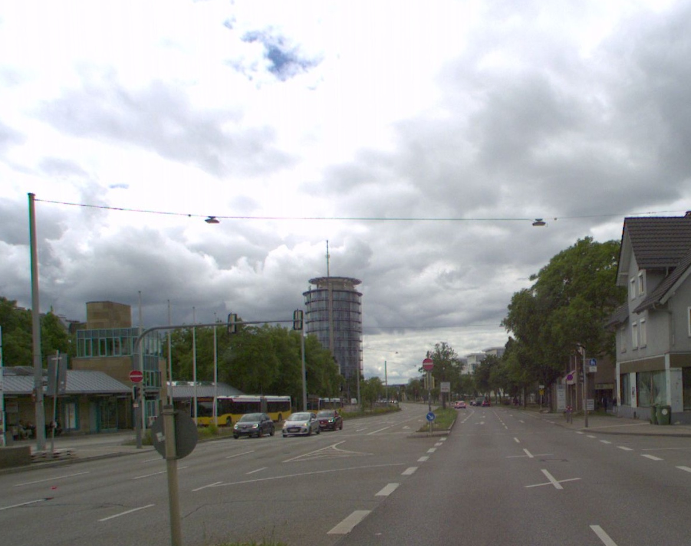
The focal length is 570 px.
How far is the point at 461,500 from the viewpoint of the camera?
8234mm

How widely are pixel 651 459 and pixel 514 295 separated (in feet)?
112

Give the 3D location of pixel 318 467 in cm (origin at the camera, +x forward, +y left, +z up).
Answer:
(1495, 67, -500)

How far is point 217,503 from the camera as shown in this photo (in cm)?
992

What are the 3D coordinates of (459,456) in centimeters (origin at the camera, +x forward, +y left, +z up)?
(1597, -333, -523)

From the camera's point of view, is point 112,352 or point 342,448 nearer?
point 342,448

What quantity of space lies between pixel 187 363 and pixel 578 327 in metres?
52.4

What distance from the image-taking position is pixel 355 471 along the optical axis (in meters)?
13.3

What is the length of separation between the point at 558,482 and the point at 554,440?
11336 mm

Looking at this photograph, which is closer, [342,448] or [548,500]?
[548,500]

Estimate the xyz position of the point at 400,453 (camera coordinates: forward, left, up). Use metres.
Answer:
(17.83, -1.77, -5.65)

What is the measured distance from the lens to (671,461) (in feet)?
38.4

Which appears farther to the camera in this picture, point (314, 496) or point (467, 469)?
point (467, 469)

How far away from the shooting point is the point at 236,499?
995 centimetres

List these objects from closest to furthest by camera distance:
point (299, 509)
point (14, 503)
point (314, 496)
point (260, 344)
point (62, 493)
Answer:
point (299, 509)
point (314, 496)
point (14, 503)
point (62, 493)
point (260, 344)

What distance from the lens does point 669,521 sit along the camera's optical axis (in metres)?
5.95

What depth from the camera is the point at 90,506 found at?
1060 centimetres

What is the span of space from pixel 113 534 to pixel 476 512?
4.63m

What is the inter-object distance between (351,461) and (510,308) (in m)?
34.6

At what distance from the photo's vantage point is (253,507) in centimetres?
882

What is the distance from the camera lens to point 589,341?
40805mm

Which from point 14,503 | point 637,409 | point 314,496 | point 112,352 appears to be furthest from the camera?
point 112,352

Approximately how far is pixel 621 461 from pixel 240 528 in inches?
382
